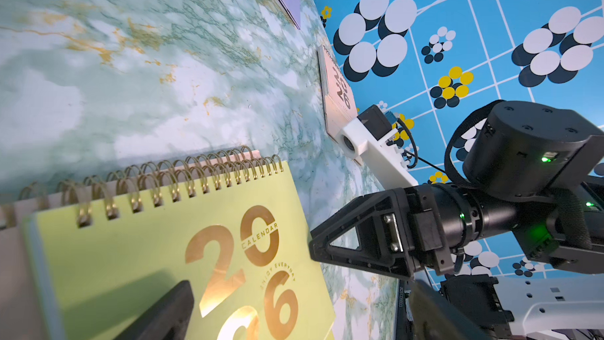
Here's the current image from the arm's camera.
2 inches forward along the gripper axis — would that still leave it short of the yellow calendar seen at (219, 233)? No.
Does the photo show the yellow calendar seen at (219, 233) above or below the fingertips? The yellow calendar seen at (219, 233) appears above the fingertips in the photo.
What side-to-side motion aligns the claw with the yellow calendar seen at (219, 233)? Estimate: 1.7 inches to the left.
